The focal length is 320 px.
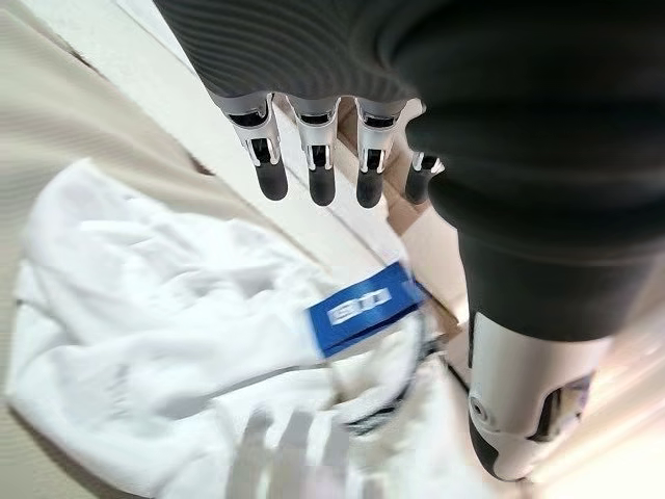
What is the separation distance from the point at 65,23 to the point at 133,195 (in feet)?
1.091

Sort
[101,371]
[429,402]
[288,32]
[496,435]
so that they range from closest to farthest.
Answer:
[288,32] < [496,435] < [101,371] < [429,402]

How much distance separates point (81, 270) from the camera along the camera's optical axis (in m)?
0.189

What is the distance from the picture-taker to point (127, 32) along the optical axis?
56.5 centimetres

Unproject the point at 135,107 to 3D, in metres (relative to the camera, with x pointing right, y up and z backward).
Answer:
(-0.250, 0.193, -0.392)

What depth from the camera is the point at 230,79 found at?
0.080m

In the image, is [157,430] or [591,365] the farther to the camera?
[157,430]

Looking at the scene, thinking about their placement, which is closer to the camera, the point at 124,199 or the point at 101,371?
the point at 101,371

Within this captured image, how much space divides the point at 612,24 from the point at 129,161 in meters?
0.355

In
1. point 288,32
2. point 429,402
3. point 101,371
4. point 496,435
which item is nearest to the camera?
point 288,32

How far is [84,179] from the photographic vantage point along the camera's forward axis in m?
0.239

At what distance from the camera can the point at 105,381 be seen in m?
0.159

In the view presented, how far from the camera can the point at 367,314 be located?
10.47 inches

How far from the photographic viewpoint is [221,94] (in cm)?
8.8

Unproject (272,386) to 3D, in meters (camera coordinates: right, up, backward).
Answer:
(-0.043, -0.074, -0.201)

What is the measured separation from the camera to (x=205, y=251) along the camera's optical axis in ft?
0.887

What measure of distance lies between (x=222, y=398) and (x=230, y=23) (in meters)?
0.177

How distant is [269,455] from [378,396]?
8.2 centimetres

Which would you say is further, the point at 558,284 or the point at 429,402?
the point at 429,402

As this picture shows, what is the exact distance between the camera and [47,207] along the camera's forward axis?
20.0 cm

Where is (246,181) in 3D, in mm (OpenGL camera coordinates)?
(-148, 133, -501)

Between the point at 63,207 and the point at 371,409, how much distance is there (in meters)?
0.238

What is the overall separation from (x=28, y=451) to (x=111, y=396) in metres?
0.034
